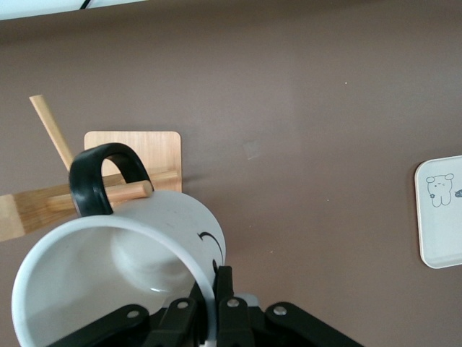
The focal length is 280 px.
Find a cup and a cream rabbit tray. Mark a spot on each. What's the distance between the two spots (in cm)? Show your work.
Cup: pixel (141, 253), depth ~ 19.8 cm
Cream rabbit tray: pixel (438, 176), depth ~ 54.9 cm
Gap in the image plane ~ 47.5 cm
Depth gap = 54.9 - 19.8 = 35.1 cm
Straight-line distance = sqrt(gap in the image plane**2 + depth gap**2) = sqrt(47.5**2 + 35.1**2) = 59.1 cm
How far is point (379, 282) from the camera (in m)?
0.553
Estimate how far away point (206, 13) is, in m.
0.484
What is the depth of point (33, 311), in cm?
13.8
